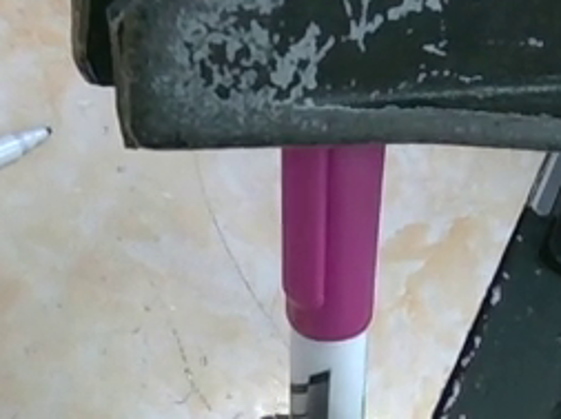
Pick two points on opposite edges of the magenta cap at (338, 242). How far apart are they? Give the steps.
Actual size: about 1.1 cm
Endpoints: (282, 242), (378, 242)
Apparent size = 378 - 282 = 96 px
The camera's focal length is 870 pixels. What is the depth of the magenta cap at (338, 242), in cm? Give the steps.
Distance = focal length * actual size / apparent size = 870 * 1.1 / 96 = 10.0 cm
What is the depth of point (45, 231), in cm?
30.7
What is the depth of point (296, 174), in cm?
9.3
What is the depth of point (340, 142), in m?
0.083
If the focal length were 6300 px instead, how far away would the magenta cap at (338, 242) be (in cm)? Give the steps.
Distance = focal length * actual size / apparent size = 6300 * 1.1 / 96 = 72.2 cm
